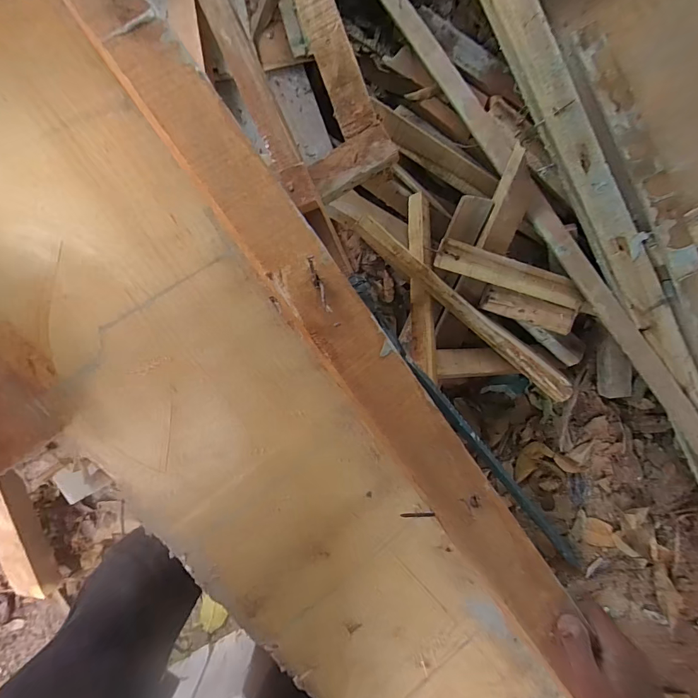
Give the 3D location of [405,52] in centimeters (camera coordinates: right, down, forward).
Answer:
(11.5, -60.6, 80.5)

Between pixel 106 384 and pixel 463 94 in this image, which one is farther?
pixel 463 94

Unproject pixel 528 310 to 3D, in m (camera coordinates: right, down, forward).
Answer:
(0.345, -0.073, 0.758)

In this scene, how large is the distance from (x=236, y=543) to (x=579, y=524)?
75.8 centimetres

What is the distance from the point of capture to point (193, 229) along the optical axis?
0.40m

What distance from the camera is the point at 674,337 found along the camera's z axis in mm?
712

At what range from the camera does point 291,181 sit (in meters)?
0.52

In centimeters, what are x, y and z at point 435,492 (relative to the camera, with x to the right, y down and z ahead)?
(7.9, 13.1, 35.9)

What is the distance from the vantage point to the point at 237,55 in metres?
0.55

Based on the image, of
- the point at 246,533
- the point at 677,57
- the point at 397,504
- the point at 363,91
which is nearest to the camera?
the point at 246,533

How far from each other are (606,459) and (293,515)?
72.4 centimetres

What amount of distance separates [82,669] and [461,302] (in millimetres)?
763

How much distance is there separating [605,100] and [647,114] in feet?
0.46

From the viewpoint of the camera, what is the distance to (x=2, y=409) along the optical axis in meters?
0.33

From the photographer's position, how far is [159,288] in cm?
39.1

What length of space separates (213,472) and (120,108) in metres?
0.37

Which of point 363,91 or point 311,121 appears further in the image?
point 311,121

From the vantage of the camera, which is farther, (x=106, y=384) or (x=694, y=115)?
(x=694, y=115)

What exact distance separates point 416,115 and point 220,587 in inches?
35.47

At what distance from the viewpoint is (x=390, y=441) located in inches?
13.85

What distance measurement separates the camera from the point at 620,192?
71.3cm

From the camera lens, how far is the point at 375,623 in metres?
0.51

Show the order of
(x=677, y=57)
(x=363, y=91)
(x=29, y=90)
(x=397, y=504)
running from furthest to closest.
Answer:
1. (x=677, y=57)
2. (x=363, y=91)
3. (x=397, y=504)
4. (x=29, y=90)
